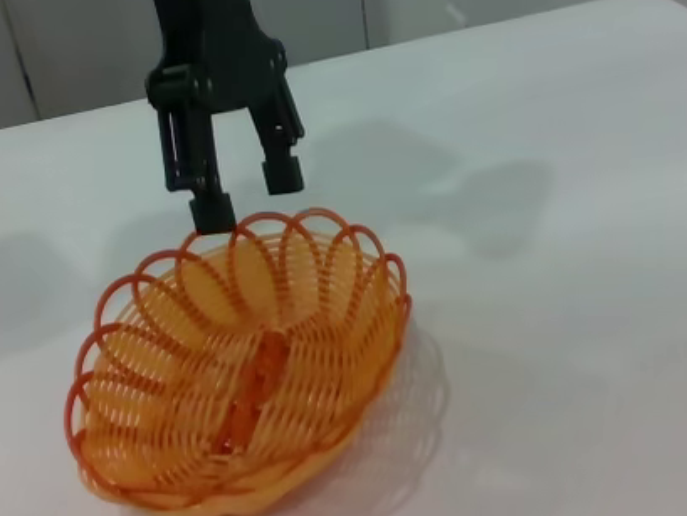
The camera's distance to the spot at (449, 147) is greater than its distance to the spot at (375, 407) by 19.8 cm.
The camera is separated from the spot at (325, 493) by 43.1 cm.
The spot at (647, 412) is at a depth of 45.7 cm.
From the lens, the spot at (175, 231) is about 60.8 cm away.
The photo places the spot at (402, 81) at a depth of 75.9 cm.
